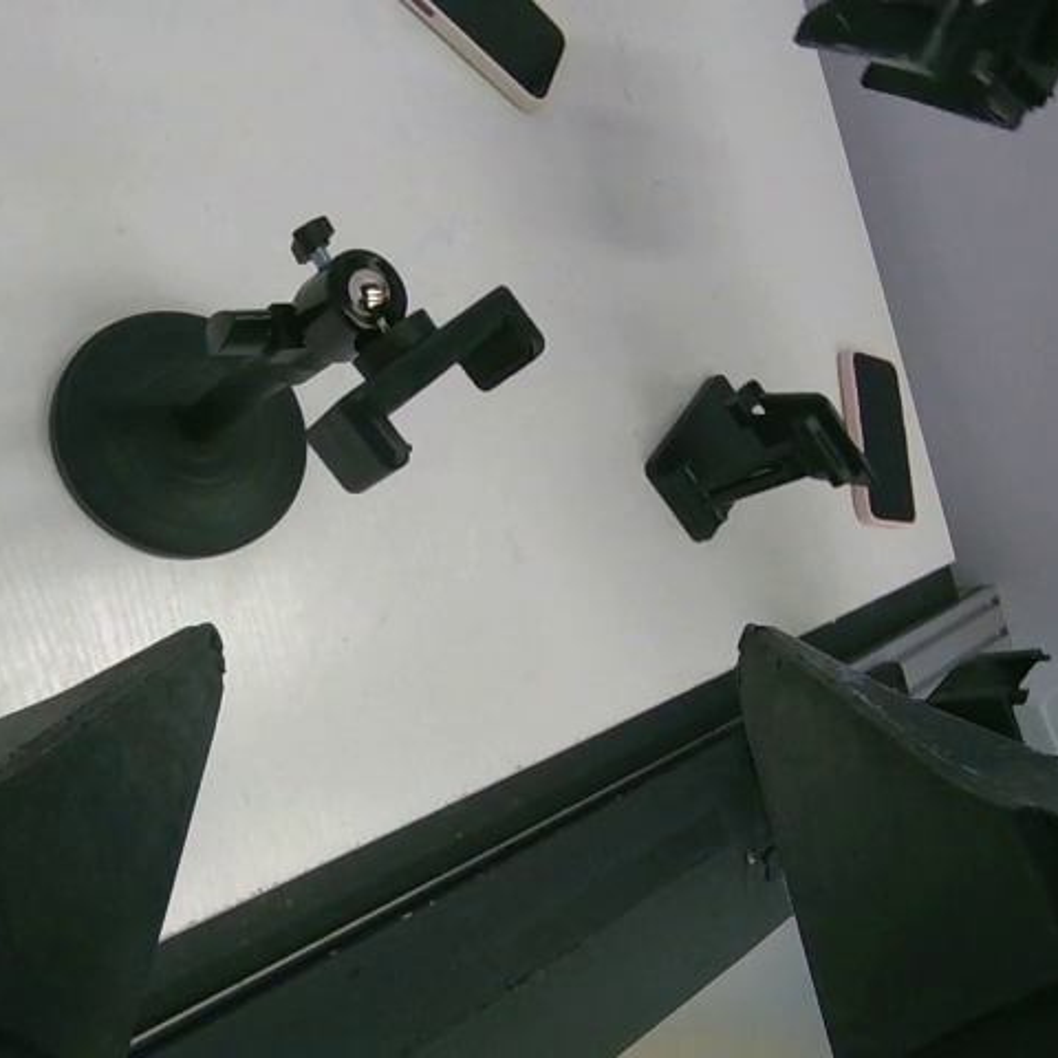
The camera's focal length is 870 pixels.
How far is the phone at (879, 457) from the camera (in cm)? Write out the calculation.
Real size ≈ 14.8 cm
Opposite edges: (867, 355), (888, 525)
Size in the image = √((888 − 867)² + (525 − 355)²) = 171 px
Distance from the camera = focal length × real size / size in the image = 870 × 14.8 / 171 = 75.3 cm
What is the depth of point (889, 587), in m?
0.720
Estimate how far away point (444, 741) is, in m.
0.446
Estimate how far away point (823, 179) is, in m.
0.761
